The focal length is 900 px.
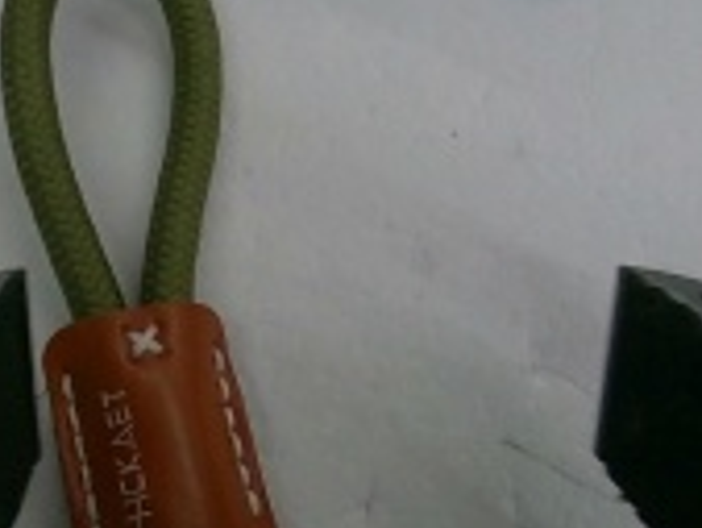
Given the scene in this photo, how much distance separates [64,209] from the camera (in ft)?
0.378

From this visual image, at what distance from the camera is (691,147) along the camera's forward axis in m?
0.138

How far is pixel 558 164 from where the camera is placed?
0.135 metres

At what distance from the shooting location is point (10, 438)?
98 millimetres

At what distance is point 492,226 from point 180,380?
5.1cm

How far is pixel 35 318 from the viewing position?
4.72 inches

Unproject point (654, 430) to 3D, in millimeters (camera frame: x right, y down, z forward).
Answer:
(28, 16, 89)

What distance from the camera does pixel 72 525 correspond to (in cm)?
10.0

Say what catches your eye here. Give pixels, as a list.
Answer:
- green cord keychain [143, 355]

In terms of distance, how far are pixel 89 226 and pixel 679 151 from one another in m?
0.084

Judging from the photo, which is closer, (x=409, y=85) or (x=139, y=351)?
(x=139, y=351)

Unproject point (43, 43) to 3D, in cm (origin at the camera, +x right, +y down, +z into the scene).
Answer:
(-4.3, -3.1, 12.3)

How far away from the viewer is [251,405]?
118 millimetres

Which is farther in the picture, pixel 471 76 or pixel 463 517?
pixel 471 76

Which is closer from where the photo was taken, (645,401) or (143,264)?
(645,401)

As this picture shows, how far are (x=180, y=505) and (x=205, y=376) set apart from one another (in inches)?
0.63

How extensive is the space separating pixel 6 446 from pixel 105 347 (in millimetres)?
17

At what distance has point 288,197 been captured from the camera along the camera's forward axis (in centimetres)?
13.0
